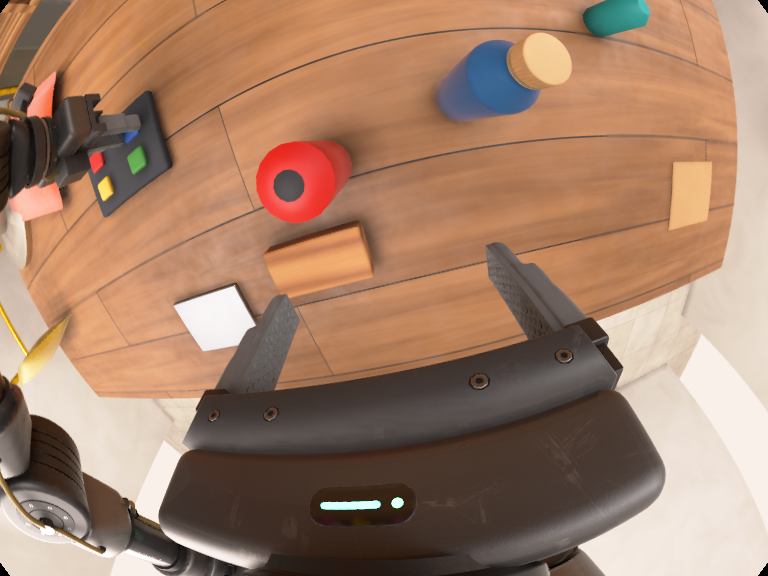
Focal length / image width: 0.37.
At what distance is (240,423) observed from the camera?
2.41 inches

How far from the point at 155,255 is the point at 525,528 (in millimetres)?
486

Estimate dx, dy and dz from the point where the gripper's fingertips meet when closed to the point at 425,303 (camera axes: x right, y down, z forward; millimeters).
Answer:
(54, 22, 221)

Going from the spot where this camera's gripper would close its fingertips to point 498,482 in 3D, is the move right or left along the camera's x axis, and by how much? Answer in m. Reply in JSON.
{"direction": "right", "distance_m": 0.017}

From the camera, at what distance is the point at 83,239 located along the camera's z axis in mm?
309

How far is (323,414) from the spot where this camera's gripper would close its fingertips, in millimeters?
99

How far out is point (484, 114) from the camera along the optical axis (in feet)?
0.58

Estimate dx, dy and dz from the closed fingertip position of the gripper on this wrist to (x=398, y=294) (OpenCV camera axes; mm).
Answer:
(17, 10, 214)

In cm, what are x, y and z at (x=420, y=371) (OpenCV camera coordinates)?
(0.8, 1.9, 6.4)

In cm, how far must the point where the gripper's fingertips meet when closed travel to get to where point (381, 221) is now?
18.2

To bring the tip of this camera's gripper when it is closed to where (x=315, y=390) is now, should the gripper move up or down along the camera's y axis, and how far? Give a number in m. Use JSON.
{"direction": "down", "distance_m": 0.027}

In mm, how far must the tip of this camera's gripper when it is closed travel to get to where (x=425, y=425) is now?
106

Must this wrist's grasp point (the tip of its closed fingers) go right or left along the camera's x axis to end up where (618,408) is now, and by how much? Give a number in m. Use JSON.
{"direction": "right", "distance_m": 0.043}

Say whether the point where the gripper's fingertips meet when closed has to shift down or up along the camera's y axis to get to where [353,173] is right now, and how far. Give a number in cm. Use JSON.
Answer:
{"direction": "up", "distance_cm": 12.3}

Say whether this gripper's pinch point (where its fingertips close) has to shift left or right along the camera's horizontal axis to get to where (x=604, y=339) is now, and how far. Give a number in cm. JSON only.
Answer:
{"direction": "right", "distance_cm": 6.4}

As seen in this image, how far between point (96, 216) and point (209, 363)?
34.0 cm

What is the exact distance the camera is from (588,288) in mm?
364

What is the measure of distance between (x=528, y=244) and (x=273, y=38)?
394 mm

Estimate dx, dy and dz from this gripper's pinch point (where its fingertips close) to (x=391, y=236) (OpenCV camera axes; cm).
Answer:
(0.7, -5.8, 17.5)

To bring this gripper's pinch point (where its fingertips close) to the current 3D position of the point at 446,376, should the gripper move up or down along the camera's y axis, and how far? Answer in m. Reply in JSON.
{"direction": "down", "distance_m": 0.021}
